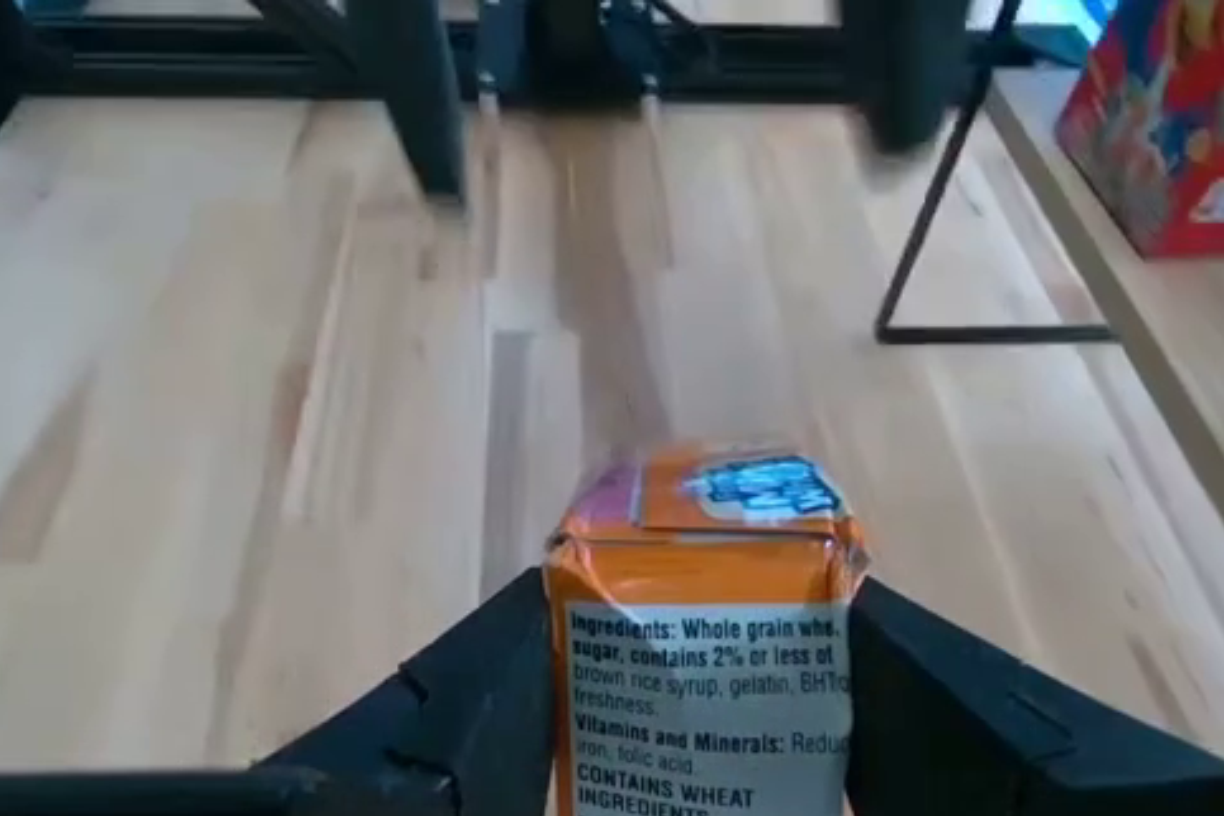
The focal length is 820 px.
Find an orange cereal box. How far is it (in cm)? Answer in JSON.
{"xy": [708, 710], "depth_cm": 9.0}
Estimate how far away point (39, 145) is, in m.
0.507
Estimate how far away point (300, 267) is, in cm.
45.1
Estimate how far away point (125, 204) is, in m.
0.478
